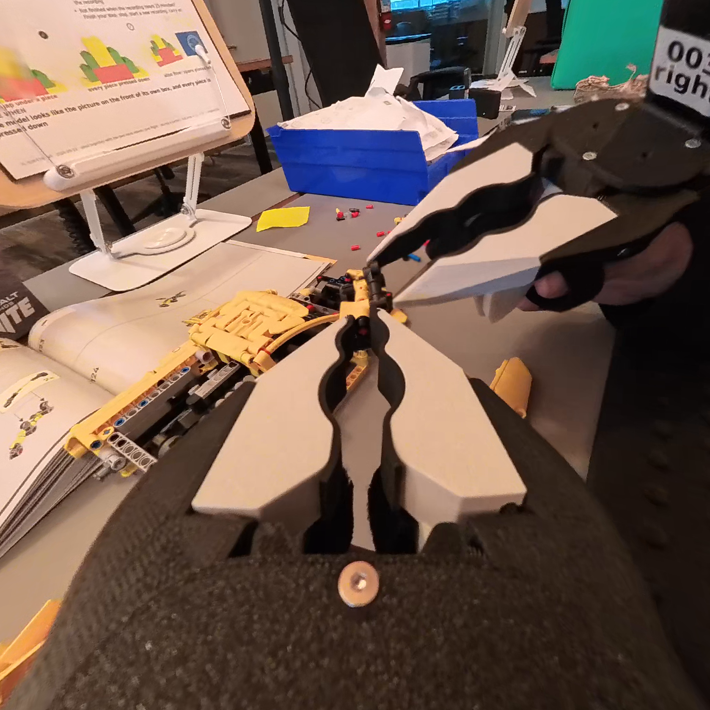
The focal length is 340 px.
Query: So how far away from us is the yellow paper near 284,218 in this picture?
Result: It's 53.2 centimeters away.
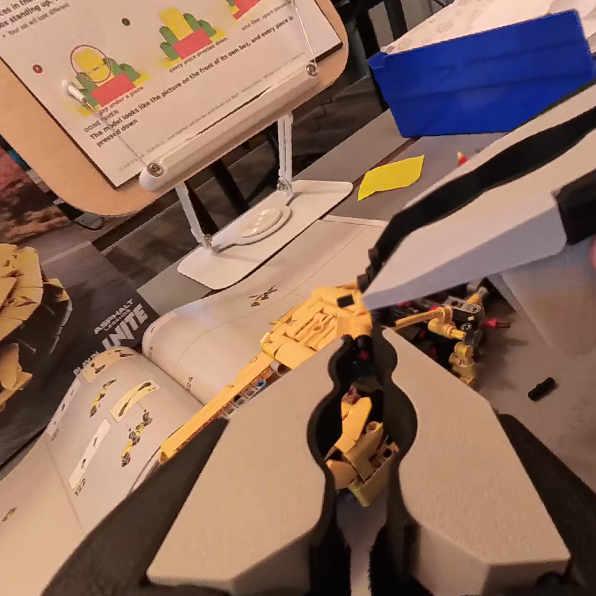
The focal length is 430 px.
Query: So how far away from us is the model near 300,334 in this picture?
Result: It's 25.0 centimeters away.
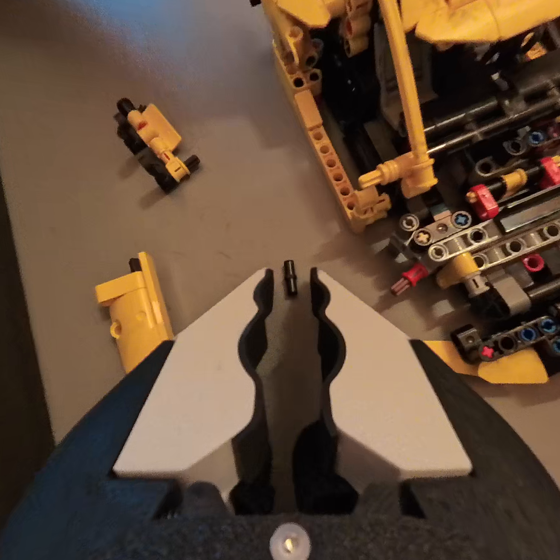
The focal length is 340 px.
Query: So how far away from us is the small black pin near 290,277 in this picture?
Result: It's 15.7 centimeters away.
